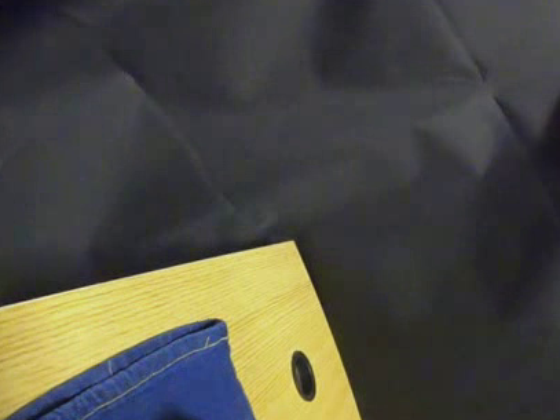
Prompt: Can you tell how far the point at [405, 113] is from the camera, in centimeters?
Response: Looks like 19.4 cm.

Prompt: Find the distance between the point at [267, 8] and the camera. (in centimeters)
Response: I'd estimate 18.3 cm.

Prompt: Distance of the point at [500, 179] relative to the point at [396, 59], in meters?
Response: Around 0.072 m, point to point.

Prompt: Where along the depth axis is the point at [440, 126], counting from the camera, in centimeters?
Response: Close to 19.1 cm.

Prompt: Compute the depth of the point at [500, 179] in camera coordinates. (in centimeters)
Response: Around 18.2 cm.

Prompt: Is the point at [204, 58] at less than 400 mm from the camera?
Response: Yep.

